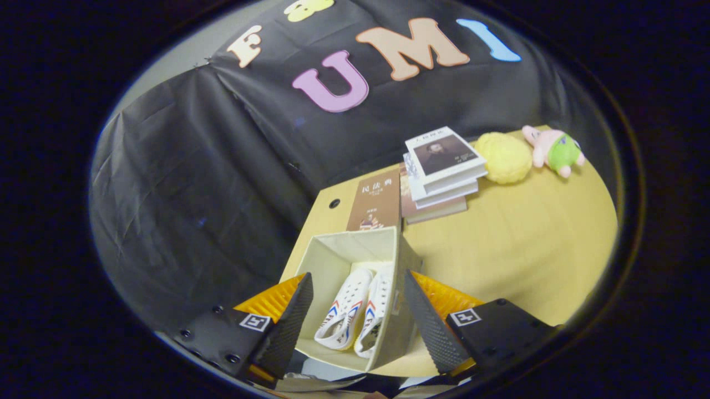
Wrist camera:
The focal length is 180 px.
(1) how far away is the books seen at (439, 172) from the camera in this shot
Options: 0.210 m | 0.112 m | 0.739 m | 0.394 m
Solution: 0.394 m
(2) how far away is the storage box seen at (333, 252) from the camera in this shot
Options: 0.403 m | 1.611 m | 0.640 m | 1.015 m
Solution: 0.403 m
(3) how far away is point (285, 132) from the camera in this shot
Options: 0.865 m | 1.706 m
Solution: 0.865 m
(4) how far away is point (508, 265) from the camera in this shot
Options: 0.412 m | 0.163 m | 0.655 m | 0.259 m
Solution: 0.259 m
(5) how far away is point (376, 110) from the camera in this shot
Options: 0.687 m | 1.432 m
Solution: 0.687 m
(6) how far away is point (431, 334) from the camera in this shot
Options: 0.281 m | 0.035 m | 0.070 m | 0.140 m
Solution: 0.070 m
